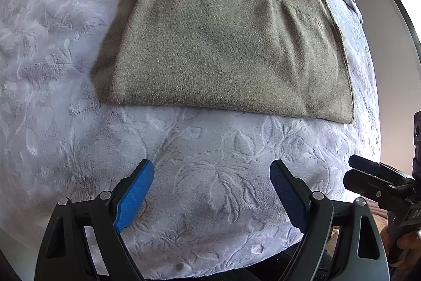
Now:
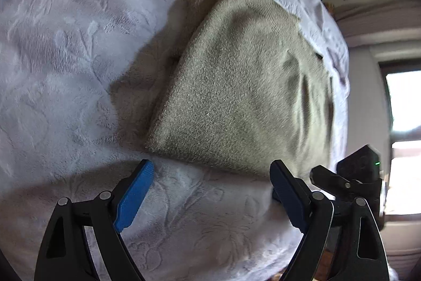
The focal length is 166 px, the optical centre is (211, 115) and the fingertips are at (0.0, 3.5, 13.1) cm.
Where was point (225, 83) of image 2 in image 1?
[171, 32]
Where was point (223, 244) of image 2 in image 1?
[212, 186]
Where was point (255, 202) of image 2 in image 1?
[249, 138]
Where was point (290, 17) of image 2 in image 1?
out of view
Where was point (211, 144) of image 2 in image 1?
[166, 83]
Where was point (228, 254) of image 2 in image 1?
[223, 199]
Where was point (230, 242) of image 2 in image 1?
[221, 184]
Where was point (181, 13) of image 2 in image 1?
[128, 1]
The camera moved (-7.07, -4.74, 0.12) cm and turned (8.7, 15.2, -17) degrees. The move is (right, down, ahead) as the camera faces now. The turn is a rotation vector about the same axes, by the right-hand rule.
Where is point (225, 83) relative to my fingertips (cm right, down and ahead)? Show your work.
In image 1: (171, 32)
Lens distortion: significant, but it mostly cancels in the depth
Corrected for the turn = (171, 32) rotated by (-8.7, -15.2, 17) degrees = (149, 42)
Shift in x = 149 - 225 = -76 px
Pixels from centre = 149 - 211 = -62 px
Depth = (focal length * move right - pixels from centre * move ahead) / shift = (166 * (-7.07) - (-62) * 0.12) / (-76) = (-1173.62 - (-7.44)) / (-76) = -1166.18 / (-76) = 15.3 cm
Right of the camera = (x - centre x) * depth / focal length = (225 - 211) * 15.3 / 166 = 1.3 cm
Down from the camera = (y - centre y) * depth / focal length = (83 - 115) * 15.3 / 166 = -2.9 cm
From the fingertips = (right, down, depth) - fingertips = (1.3, -2.9, 15.3) - (0.0, 3.5, 13.1) = (1.3, -6.4, 2.2) cm
Would closing now pinch that exact spot? no
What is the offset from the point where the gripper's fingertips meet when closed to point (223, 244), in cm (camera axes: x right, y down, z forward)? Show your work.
In image 1: (212, 186)
Lens distortion: significant, but it mostly cancels in the depth
Corrected for the turn = (212, 186) rotated by (-8.7, -15.2, 17) degrees = (137, 213)
Shift in x = 137 - 223 = -86 px
Pixels from centre = 137 - 211 = -74 px
Depth = (focal length * move right - pixels from centre * move ahead) / shift = (166 * (-7.07) - (-74) * 0.12) / (-86) = (-1173.62 - (-8.88)) / (-86) = -1164.74 / (-86) = 13.5 cm
Right of the camera ~ 1.2 cm
Down from the camera ~ 13.5 cm
From the fingertips = (right, down, depth) - fingertips = (1.2, 13.5, 13.5) - (0.0, 3.5, 13.1) = (1.2, 10.0, 0.4) cm
Would closing now pinch that exact spot? no
